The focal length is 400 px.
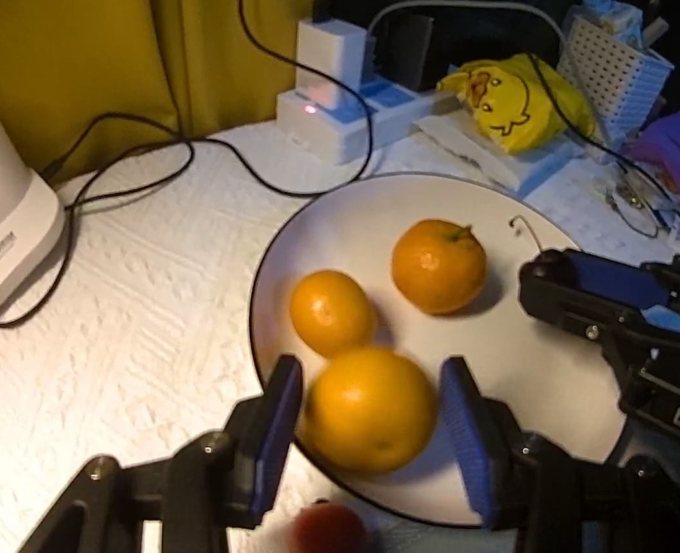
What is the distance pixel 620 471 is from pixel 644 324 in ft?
0.228

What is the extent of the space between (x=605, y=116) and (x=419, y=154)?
0.737ft

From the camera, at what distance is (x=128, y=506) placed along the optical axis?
6.6cm

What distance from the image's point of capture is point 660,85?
288 millimetres

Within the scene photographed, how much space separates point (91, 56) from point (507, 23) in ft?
1.038

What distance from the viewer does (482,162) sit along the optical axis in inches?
10.01

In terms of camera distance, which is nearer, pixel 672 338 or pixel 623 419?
pixel 672 338

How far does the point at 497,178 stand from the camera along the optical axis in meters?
0.251

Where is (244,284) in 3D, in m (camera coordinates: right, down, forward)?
(-0.047, 0.004, 0.193)

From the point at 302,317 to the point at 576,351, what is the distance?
13.8cm

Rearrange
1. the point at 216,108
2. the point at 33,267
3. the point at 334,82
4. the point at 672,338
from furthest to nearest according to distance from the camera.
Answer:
the point at 216,108, the point at 334,82, the point at 33,267, the point at 672,338

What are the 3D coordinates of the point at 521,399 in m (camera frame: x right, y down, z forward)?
(0.082, 0.056, 0.161)

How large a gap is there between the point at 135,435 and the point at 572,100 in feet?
1.186

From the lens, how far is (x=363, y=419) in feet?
0.375

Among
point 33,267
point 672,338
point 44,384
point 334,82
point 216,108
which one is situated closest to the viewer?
point 672,338

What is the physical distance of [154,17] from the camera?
186 millimetres

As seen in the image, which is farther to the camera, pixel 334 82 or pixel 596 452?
pixel 334 82

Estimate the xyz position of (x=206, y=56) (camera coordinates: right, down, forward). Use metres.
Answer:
(-0.090, -0.143, 0.222)

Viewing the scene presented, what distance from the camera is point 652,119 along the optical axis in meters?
0.345

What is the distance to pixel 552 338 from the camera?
0.594ft

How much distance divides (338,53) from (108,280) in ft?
0.625

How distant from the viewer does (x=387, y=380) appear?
4.67 inches

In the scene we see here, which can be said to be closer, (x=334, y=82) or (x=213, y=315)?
(x=213, y=315)
